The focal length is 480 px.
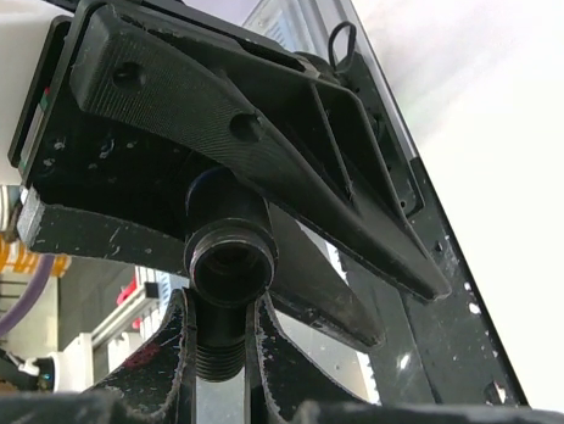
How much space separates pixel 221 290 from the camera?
115 mm

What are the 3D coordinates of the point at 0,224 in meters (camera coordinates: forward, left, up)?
(2.572, 1.599, -0.071)

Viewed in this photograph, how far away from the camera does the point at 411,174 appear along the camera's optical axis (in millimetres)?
447

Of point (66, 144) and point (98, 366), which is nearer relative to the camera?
point (66, 144)

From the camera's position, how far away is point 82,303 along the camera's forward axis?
3.439 meters

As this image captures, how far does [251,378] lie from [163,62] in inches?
2.87

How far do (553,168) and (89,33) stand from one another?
0.346 meters

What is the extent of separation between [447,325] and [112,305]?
113.44 inches

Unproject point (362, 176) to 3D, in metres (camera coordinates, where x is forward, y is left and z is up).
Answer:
(0.171, -0.028, 0.012)

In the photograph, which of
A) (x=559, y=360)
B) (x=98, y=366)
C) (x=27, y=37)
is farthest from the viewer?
(x=98, y=366)

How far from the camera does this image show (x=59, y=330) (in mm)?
3779

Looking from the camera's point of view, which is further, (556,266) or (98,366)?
(98,366)

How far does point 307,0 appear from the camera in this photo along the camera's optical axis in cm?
61.3

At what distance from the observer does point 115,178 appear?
0.139m

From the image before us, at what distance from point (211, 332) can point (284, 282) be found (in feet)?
0.163

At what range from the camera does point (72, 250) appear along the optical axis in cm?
13.7

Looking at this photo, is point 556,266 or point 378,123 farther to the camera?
point 378,123

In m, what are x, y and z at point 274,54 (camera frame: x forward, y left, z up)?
(0.159, 0.003, 0.052)

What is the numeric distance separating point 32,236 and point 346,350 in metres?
0.386

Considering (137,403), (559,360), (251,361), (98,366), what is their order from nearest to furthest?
(137,403) → (251,361) → (559,360) → (98,366)

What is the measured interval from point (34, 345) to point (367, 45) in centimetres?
399.2

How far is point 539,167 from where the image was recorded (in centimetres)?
36.7

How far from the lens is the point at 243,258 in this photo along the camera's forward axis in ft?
0.384
